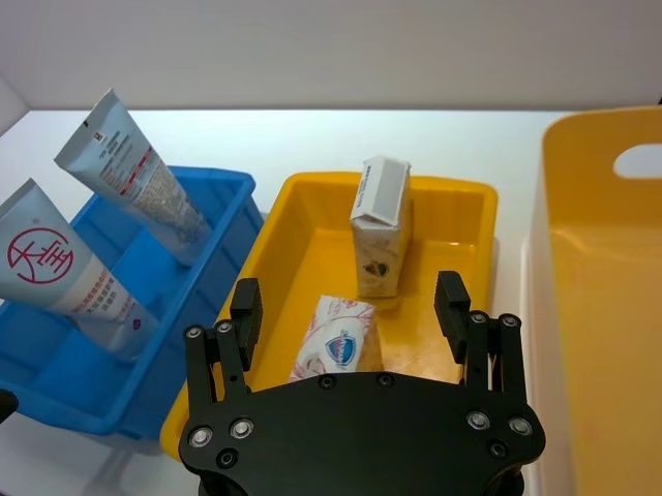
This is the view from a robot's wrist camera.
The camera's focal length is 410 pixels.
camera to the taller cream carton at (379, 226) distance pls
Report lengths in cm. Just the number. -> 27.0
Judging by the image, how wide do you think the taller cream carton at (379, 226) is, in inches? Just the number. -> 1.4
